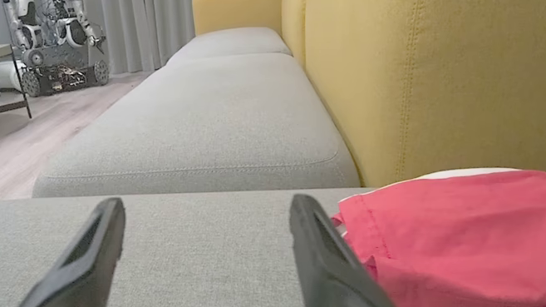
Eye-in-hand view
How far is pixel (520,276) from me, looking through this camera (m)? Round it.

I'd estimate 0.21 m.

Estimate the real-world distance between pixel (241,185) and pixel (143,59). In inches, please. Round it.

Close to 136 in.

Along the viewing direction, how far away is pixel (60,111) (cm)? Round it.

Roughly 248 cm.

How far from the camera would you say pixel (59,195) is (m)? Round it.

I'd say 0.63 m.

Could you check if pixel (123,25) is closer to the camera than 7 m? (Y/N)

Y

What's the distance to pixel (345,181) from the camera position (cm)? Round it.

The camera is 67 cm from pixel (345,181).

